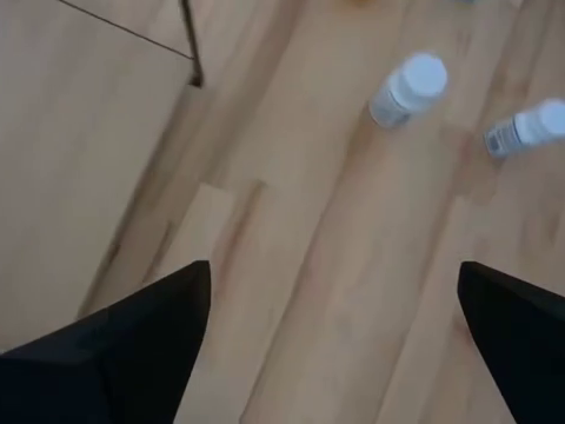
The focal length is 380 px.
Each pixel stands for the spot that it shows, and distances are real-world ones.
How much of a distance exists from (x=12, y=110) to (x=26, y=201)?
0.086 m

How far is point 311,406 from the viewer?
40.0cm

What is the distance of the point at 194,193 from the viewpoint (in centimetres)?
41.4

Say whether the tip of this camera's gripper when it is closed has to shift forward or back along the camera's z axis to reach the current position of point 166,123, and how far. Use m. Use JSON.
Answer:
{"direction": "forward", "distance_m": 0.268}

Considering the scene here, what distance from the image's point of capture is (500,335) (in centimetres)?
8.4

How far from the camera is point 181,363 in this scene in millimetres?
88

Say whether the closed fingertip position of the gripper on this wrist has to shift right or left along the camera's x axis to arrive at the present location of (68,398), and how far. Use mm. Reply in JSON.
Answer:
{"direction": "left", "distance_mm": 46}

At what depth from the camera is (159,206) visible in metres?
0.409

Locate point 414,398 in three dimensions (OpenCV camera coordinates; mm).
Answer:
(147, 207, 410)

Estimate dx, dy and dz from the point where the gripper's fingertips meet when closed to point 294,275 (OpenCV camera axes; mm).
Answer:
(-3, 48, 305)

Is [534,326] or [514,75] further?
[514,75]

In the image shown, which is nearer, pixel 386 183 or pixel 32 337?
pixel 32 337

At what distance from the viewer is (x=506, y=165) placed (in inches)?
17.79

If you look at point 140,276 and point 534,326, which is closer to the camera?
point 534,326

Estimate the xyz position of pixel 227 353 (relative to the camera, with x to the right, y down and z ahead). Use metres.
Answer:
(-0.056, 0.147, 0.398)

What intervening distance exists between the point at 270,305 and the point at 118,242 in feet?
0.558

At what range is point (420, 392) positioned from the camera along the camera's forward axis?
16.20 inches

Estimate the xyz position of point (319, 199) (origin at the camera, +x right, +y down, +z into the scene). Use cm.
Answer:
(4.2, -1.4, 42.6)

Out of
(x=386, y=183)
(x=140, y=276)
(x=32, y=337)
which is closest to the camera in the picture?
(x=32, y=337)

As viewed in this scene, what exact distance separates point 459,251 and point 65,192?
41.7 centimetres

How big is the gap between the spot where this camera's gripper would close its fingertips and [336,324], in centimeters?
32.3

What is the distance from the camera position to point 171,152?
41.7 centimetres

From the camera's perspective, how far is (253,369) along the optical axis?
39.9cm

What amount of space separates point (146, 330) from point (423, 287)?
0.405 meters

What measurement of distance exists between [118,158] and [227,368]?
23.5cm

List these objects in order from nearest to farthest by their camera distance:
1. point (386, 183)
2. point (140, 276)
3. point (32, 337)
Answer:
point (32, 337) < point (140, 276) < point (386, 183)

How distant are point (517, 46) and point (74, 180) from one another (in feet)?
1.766
